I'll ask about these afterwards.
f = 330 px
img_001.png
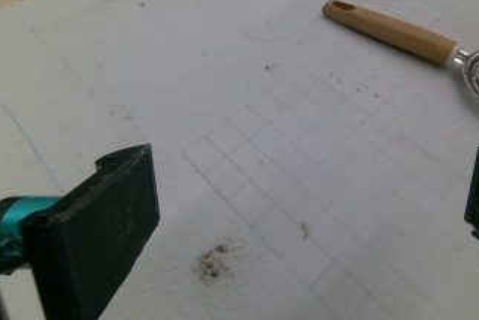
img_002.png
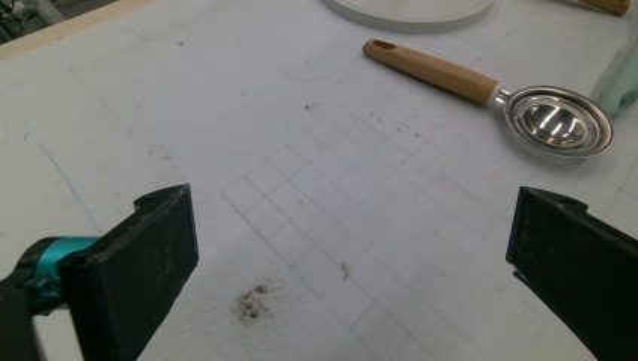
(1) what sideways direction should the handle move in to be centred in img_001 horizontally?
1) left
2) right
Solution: 1
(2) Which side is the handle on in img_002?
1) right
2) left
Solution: 1
